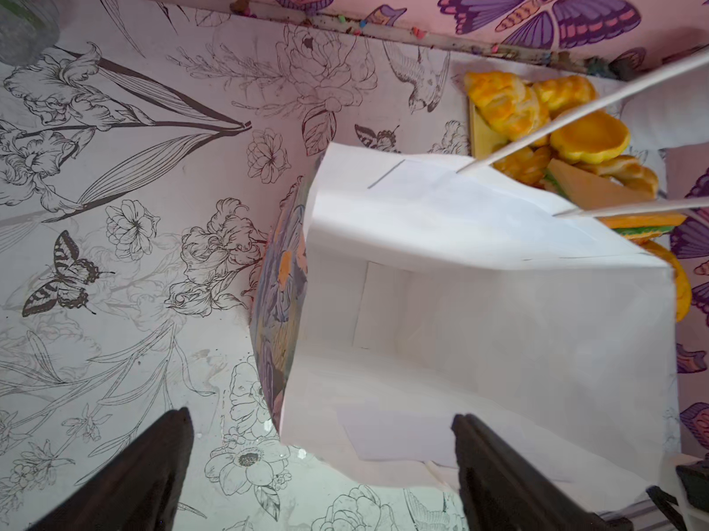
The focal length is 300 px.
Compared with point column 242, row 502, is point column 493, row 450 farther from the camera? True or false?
False

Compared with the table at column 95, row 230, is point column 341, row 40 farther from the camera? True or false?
True

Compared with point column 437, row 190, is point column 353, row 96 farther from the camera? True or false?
True

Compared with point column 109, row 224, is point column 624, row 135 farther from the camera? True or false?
True

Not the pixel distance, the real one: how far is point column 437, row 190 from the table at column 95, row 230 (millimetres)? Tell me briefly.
My estimate is 357 mm.

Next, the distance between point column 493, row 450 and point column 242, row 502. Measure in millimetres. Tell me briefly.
About 390 mm apart.

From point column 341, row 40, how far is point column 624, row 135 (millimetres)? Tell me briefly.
That's roughly 393 mm.

